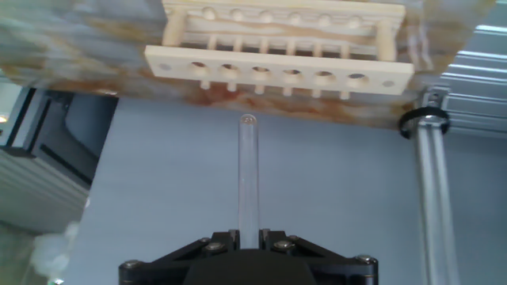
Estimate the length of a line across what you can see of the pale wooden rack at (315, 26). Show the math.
Physical size ≈ 22.0 cm
Edges: (162, 41), (396, 53)
Size in the image = √((396 - 162)² + (53 - 41)²) = 234 px
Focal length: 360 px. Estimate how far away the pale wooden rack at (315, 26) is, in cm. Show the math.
Distance from the camera = focal length × physical size / size in the image = 360 × 22.0 / 234 = 33.8 cm
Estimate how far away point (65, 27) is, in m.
0.431
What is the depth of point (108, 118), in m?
0.878
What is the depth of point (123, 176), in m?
0.676
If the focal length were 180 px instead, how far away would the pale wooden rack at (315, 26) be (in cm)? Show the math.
Distance from the camera = focal length × physical size / size in the image = 180 × 22.0 / 234 = 16.9 cm
